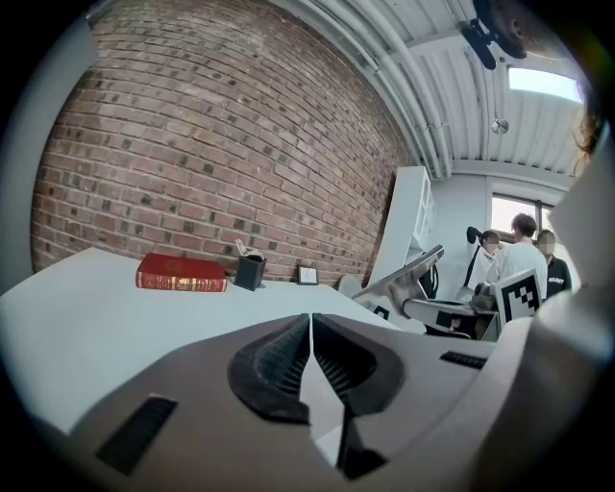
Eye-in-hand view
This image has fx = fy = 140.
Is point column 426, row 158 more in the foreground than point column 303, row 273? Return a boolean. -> False
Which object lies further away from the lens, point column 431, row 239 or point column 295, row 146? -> Point column 431, row 239
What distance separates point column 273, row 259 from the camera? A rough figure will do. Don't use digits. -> Sixty-eight centimetres
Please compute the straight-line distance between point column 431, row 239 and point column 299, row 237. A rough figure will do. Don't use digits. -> One hundred ninety-seven centimetres
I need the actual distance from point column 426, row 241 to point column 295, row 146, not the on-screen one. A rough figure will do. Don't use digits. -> One hundred sixty-nine centimetres
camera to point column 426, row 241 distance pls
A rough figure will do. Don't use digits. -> One hundred forty-one centimetres
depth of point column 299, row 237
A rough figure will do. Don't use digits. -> Seventy-four centimetres
